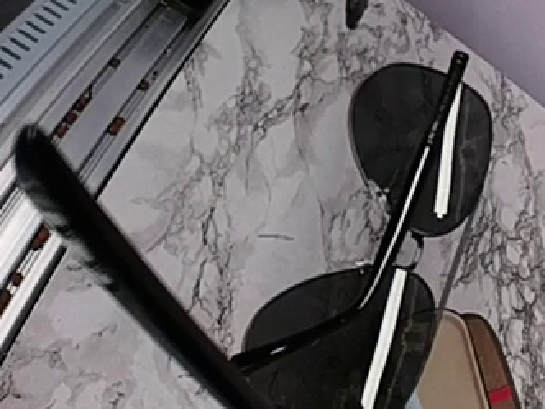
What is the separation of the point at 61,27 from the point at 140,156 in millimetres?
125

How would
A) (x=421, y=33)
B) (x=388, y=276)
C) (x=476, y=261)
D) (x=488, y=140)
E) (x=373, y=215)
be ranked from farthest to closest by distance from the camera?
(x=421, y=33) > (x=476, y=261) > (x=373, y=215) > (x=488, y=140) > (x=388, y=276)

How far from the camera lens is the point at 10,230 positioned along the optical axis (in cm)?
31.9

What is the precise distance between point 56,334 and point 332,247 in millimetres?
215

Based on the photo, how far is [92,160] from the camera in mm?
368

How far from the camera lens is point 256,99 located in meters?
0.463

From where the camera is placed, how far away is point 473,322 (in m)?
0.417

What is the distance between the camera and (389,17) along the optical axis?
63.1cm

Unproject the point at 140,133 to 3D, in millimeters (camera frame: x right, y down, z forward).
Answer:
(-94, -49, 394)

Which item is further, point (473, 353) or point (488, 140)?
point (473, 353)

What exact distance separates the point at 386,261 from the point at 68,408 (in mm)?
212

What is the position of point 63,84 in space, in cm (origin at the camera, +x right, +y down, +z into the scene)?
(-15.1, -8.3, 38.1)

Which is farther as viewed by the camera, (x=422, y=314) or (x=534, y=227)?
(x=534, y=227)

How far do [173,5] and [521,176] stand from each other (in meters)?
0.426

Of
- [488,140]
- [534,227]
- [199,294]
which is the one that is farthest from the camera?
[534,227]

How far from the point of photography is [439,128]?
0.189 meters

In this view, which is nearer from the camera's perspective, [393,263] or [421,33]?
[393,263]

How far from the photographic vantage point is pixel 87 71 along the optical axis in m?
0.396

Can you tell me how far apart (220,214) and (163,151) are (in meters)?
0.060

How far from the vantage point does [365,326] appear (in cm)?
16.2

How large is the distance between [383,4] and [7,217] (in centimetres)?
50.2

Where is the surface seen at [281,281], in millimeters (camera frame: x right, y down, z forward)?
(6, 54, 394)

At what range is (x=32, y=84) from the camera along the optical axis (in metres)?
0.368
